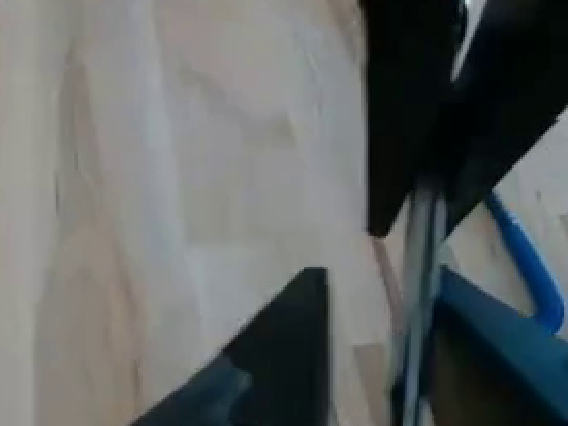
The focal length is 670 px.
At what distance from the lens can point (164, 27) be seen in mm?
262

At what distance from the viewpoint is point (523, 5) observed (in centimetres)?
8.8

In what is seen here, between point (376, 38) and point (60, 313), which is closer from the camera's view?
point (376, 38)

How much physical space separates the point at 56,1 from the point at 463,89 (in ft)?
0.693

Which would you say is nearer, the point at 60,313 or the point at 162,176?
the point at 60,313

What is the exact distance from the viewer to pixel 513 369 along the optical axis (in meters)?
0.069

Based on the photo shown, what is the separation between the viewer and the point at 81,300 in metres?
0.201

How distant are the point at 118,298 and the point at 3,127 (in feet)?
0.251

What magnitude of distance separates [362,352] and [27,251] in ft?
0.348

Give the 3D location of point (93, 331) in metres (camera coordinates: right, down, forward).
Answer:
(-0.054, 0.034, 0.197)

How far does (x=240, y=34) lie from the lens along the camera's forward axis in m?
0.265

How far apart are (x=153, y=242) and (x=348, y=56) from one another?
4.36 inches

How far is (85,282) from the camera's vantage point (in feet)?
0.671

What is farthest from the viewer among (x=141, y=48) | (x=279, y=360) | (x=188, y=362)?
(x=141, y=48)

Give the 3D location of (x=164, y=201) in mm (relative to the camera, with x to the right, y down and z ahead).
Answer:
(-39, -4, 222)

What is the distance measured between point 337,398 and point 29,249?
103 millimetres

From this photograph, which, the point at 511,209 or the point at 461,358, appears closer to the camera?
the point at 461,358

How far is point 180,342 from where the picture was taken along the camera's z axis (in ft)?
0.650

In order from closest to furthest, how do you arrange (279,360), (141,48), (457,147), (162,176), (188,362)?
(279,360) → (457,147) → (188,362) → (162,176) → (141,48)

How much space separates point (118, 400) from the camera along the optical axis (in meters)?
0.188

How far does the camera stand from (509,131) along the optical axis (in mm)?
96

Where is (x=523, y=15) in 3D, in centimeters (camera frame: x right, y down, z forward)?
(3.2, -2.7, 8.8)

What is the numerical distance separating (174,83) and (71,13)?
54mm
